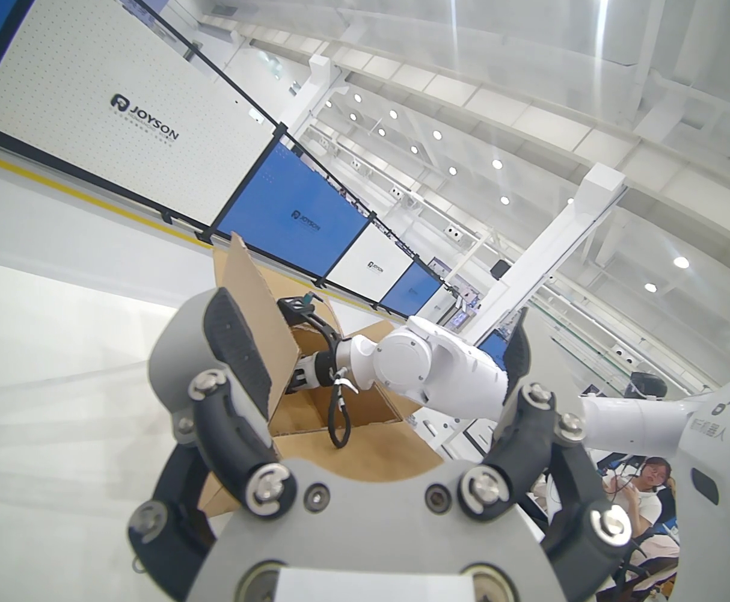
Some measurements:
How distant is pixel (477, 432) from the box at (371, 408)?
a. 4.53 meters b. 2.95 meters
b
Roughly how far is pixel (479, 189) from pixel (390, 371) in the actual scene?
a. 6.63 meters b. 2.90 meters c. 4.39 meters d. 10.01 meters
d
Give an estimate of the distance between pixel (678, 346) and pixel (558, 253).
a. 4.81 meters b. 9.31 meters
a
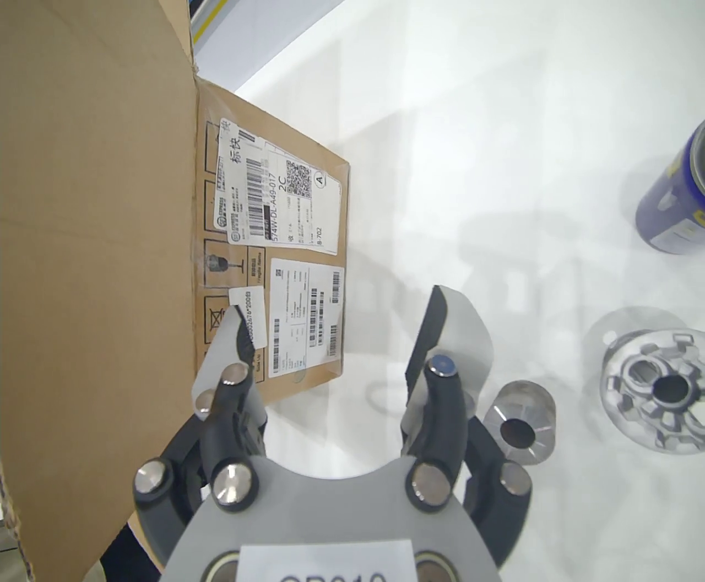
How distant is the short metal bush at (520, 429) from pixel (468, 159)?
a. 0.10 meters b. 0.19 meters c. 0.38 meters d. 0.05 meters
b
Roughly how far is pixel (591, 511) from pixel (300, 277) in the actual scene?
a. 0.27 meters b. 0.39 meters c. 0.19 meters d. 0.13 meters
a
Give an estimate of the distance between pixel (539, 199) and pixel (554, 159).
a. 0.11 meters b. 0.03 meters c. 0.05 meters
b
